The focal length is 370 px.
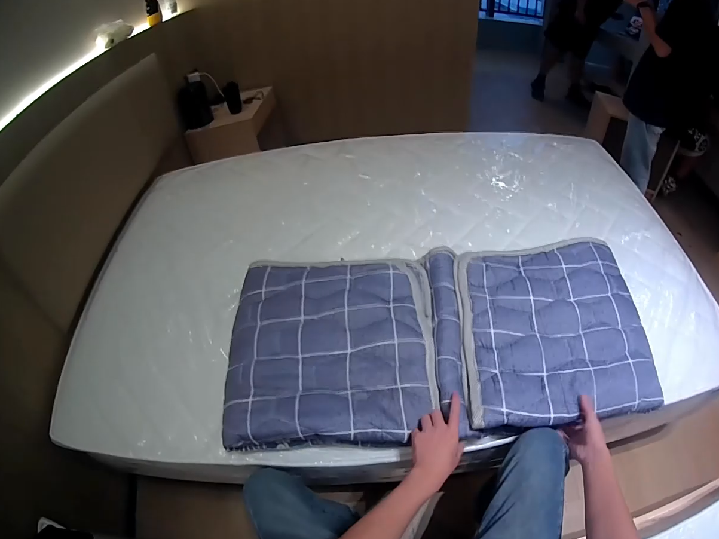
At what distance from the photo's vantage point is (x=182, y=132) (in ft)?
5.277

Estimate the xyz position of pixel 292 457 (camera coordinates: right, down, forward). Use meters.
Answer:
(-0.138, 0.345, 0.617)

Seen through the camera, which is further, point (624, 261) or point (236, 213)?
point (236, 213)

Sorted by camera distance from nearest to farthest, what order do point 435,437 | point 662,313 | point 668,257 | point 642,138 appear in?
point 435,437 < point 662,313 < point 668,257 < point 642,138

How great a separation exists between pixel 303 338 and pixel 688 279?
1041 millimetres

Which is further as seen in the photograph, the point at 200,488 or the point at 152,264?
the point at 152,264

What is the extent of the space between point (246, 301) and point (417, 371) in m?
0.396

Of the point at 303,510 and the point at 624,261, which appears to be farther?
the point at 624,261

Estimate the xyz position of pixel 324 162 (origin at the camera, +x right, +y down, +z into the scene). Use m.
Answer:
(-0.125, -0.363, 1.216)

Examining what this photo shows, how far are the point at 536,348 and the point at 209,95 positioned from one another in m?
1.910

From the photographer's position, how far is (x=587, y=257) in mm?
718

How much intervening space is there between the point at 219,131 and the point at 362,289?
1.363m

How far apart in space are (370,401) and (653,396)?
0.552 meters

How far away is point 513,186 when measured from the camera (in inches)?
40.65

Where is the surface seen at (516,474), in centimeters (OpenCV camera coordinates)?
(23.9, 32.4, 47.6)

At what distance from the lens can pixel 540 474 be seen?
0.459 meters

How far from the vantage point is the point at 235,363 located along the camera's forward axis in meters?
0.691

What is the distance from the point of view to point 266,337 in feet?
2.307

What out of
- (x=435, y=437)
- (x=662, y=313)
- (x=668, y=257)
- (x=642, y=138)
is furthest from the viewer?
(x=642, y=138)

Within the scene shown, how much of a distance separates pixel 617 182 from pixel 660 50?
536 millimetres

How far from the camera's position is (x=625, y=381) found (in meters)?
0.528

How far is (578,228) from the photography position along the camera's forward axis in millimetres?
905

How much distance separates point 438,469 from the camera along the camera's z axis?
47.8cm
